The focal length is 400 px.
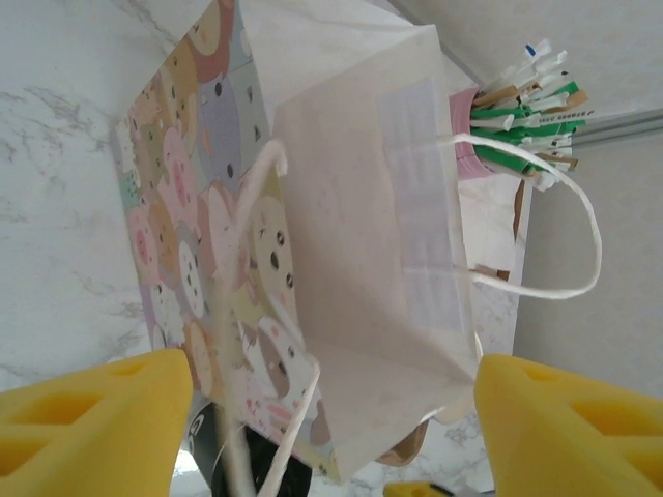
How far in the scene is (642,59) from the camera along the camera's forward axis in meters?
0.62

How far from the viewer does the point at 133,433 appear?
70mm

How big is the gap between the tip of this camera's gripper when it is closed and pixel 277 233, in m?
0.08

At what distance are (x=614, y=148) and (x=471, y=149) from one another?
57.1 cm

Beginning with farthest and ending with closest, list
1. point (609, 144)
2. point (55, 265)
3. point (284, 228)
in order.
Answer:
point (609, 144) > point (55, 265) > point (284, 228)

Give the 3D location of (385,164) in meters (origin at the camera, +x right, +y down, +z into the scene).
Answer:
(0.036, -0.053, 0.257)

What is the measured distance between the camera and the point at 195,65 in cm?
19.0

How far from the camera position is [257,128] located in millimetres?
156

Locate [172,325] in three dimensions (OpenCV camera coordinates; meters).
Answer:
(-0.123, 0.061, 0.315)

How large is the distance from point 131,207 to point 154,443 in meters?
0.31

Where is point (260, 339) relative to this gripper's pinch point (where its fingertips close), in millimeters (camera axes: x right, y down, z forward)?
(-33, 13, 94)

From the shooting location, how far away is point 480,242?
636 millimetres

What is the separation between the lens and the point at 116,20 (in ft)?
1.18

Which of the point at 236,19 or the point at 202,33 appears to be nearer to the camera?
the point at 236,19

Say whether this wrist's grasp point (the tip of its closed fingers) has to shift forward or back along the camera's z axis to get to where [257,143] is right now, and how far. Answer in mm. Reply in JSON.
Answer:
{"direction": "forward", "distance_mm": 63}

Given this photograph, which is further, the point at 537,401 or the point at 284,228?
the point at 284,228

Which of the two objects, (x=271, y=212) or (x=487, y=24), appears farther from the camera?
(x=487, y=24)

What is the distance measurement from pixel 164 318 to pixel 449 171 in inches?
9.80

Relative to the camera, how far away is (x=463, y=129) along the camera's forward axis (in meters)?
0.43

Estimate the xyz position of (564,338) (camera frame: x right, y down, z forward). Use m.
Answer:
(0.460, 0.178, 0.786)

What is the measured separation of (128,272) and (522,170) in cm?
38.3

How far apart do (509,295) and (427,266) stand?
23.94 inches

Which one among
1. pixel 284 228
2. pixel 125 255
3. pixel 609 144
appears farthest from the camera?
pixel 609 144

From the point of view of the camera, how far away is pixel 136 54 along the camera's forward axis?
1.212 feet

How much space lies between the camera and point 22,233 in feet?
1.04

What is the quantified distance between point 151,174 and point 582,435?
0.946ft

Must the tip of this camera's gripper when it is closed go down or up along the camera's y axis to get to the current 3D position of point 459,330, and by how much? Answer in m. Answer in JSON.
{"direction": "down", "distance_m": 0.020}
